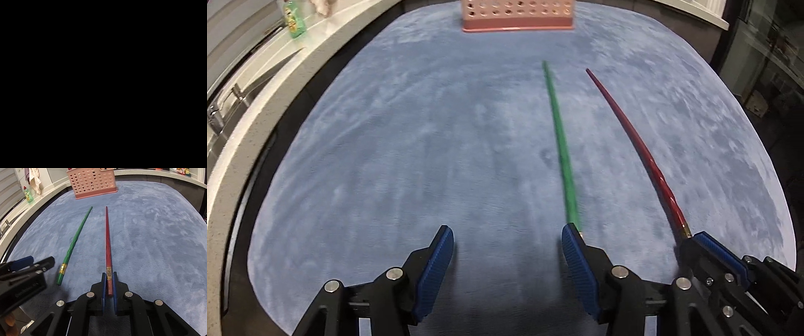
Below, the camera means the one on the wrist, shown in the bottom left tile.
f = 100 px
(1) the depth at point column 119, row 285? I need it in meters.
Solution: That's 0.092 meters.
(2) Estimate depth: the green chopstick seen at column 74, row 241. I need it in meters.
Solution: It's about 0.191 meters away.
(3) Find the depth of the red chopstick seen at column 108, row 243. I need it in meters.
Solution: Estimated at 0.167 meters.
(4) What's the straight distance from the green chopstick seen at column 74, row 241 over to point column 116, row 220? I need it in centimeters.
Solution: About 10.5 centimeters.
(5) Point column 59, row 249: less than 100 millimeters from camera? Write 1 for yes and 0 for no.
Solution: 0
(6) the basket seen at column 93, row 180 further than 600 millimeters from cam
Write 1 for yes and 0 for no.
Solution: 0
